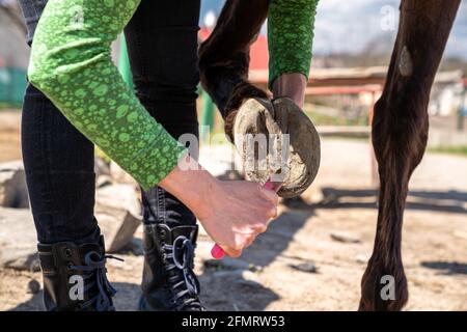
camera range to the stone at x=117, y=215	256.4 cm
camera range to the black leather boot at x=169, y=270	187.1 cm
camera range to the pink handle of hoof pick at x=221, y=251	146.0 cm
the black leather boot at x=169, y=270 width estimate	9.3 cm
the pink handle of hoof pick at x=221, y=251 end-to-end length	14.3 cm
